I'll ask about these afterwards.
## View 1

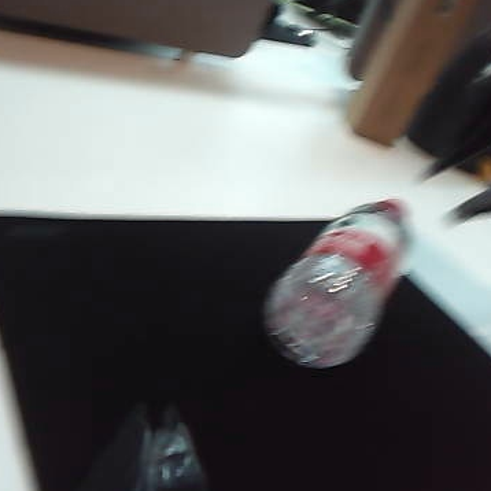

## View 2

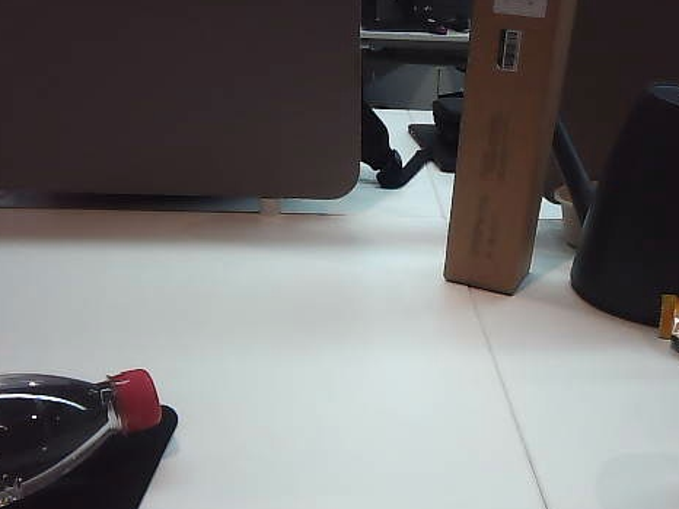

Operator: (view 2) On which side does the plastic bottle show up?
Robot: Left.
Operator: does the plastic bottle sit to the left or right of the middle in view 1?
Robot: Right.
